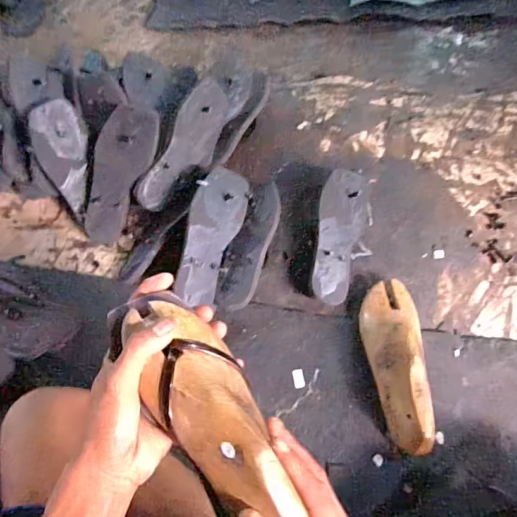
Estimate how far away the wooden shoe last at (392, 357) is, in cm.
54.3
